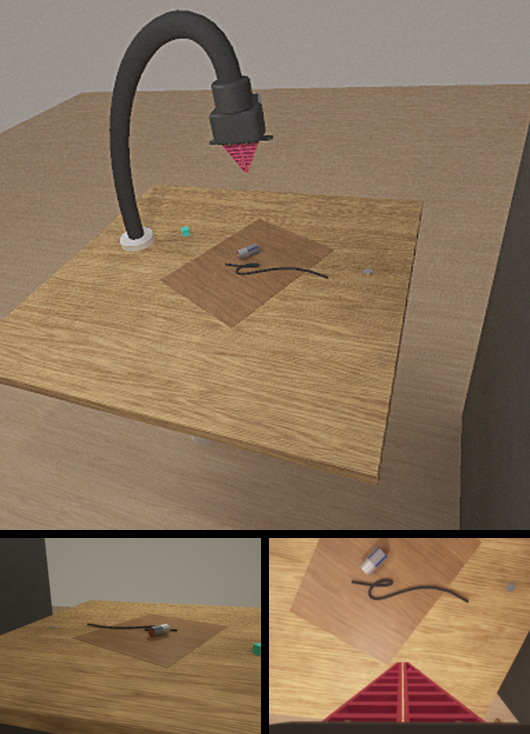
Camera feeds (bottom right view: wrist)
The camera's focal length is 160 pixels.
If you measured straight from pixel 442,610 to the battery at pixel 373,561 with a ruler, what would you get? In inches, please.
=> Approx. 7.0 in
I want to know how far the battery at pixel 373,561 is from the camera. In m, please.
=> Approx. 0.302 m
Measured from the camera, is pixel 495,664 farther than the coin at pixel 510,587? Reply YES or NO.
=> YES
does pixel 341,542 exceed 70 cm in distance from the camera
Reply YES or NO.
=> NO
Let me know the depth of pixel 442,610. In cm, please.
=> Approx. 37.0 cm
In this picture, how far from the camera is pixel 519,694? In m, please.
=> Approx. 0.645 m
